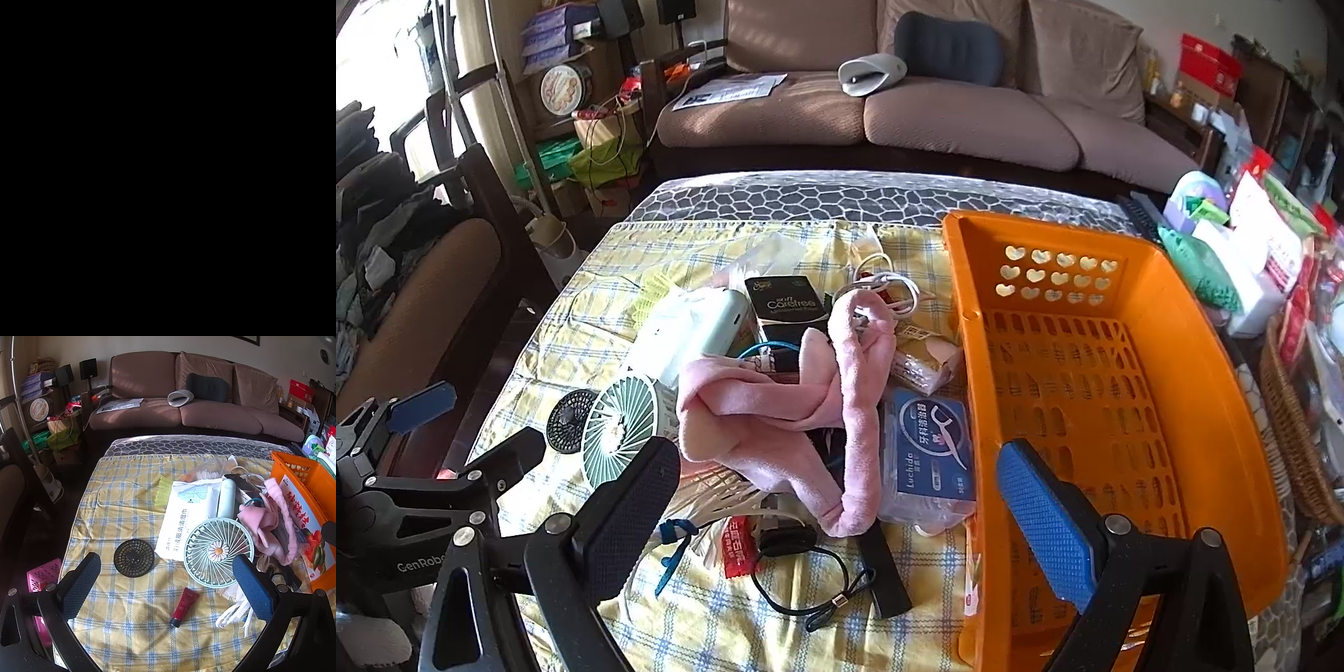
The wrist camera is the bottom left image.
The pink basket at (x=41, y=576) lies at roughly 48.5 centimeters from the camera.
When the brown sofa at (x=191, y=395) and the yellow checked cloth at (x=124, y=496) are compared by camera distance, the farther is the brown sofa.
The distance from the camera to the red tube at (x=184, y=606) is 17.9 centimeters.
